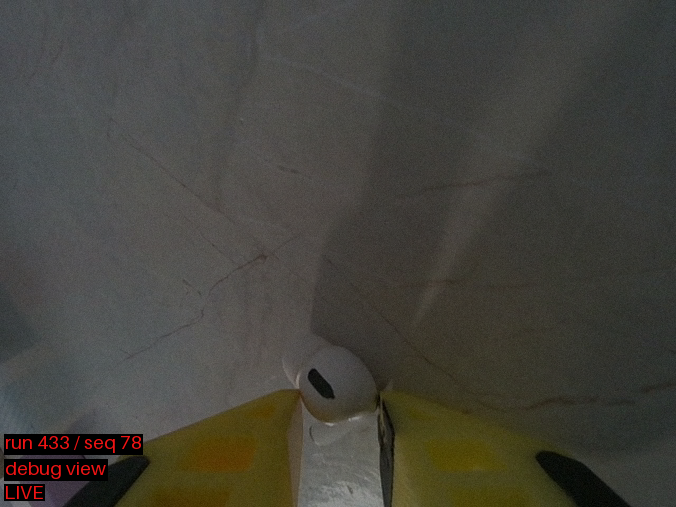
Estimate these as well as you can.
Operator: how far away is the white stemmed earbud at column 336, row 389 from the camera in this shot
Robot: approximately 0.084 m
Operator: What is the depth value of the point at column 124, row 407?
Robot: approximately 0.185 m
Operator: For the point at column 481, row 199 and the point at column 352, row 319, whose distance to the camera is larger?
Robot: the point at column 352, row 319
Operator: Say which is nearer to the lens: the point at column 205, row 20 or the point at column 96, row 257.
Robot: the point at column 205, row 20
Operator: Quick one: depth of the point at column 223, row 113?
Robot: approximately 0.088 m
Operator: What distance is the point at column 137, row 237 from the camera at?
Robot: approximately 0.125 m
